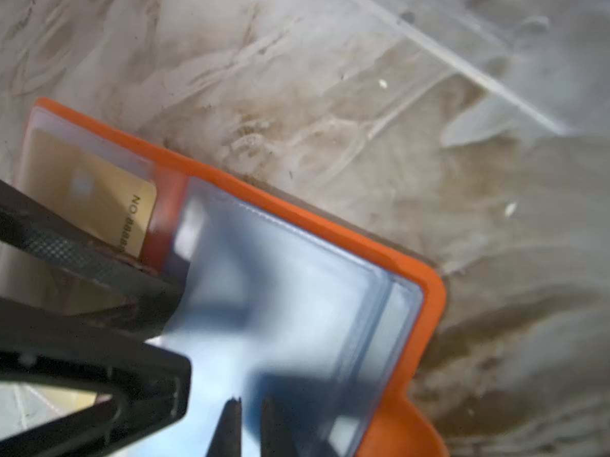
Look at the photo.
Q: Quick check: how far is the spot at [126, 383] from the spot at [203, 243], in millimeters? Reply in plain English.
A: 43 mm or so.
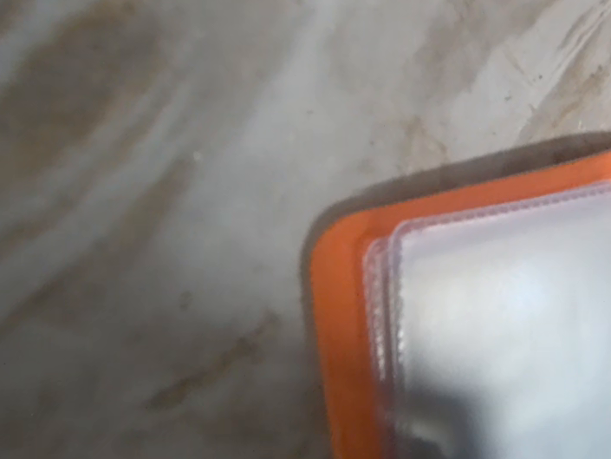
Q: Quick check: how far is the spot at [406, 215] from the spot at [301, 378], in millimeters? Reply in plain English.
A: 27 mm or so.
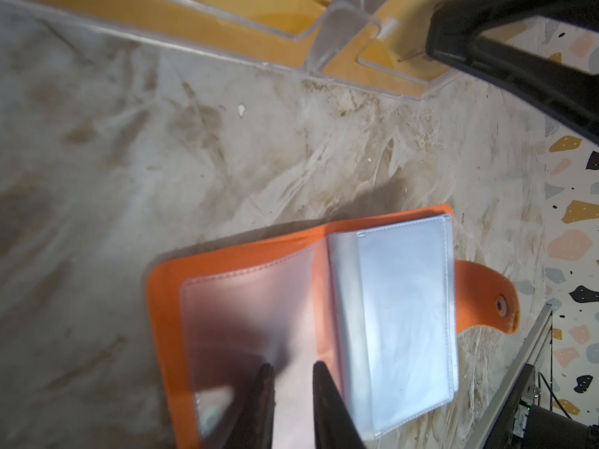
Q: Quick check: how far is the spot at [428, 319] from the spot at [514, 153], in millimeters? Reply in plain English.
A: 322 mm or so.
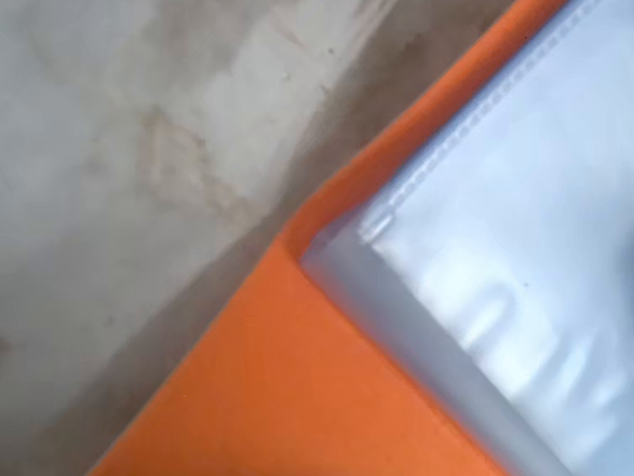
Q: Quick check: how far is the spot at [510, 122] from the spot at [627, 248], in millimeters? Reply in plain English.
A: 28 mm or so.
